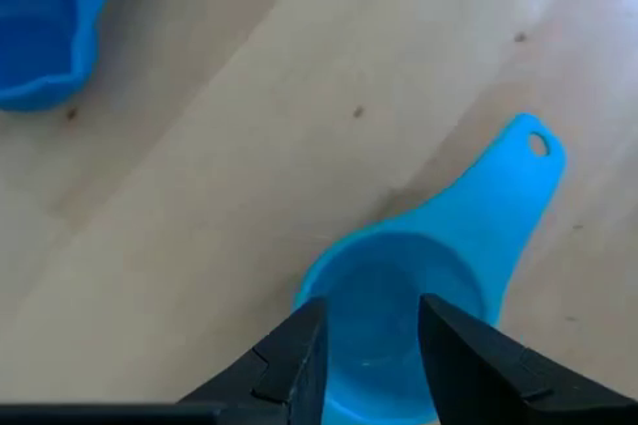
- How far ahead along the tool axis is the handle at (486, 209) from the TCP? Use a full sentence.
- In the gripper's forward direction, the gap from the tips to the handle at (486, 209) measures 50 millimetres.
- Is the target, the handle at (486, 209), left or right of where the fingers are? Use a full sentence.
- To grasp the handle at (486, 209), the jaws have to slide right.
